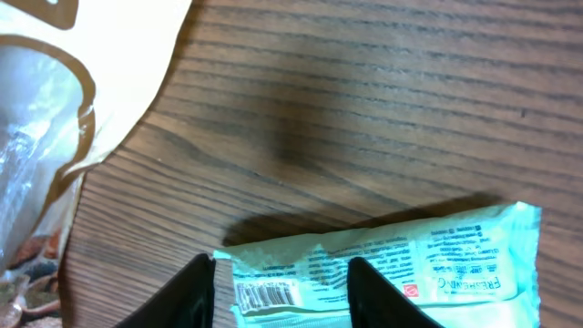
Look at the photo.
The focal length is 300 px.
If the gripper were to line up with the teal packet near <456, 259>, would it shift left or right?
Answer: Right, that's it.
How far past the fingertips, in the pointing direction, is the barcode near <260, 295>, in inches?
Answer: Approximately 0.6 inches.
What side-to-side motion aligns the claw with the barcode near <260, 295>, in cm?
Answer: That's 1.2 centimetres to the left.
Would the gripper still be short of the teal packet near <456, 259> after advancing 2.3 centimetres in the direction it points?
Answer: Nope
